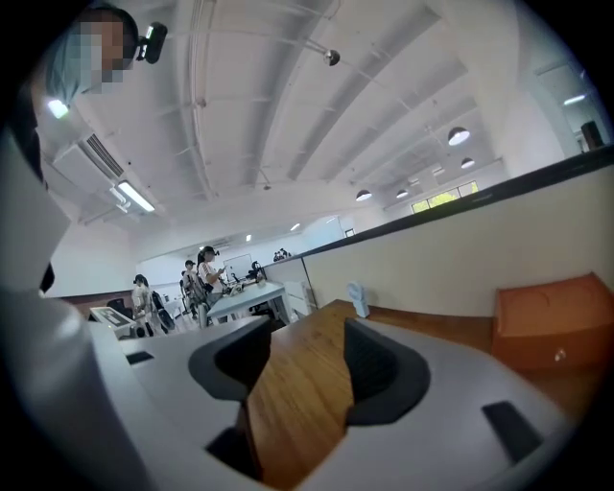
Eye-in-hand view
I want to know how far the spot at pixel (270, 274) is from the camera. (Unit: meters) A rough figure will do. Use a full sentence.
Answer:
The camera is separated from the spot at pixel (270, 274) by 2.06 m.
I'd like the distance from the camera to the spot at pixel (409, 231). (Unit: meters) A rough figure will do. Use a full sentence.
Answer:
From the viewpoint of this photo, the spot at pixel (409, 231) is 0.34 m away.
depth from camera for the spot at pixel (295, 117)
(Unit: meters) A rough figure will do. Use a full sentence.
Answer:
The z-distance from the camera to the spot at pixel (295, 117) is 2.40 m.
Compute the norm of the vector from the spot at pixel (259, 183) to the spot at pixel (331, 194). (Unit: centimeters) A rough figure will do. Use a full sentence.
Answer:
The segment joining the spot at pixel (259, 183) and the spot at pixel (331, 194) has a length of 271 cm.
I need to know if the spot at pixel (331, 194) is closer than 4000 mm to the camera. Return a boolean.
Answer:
false
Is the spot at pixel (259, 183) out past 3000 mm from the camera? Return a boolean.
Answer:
true
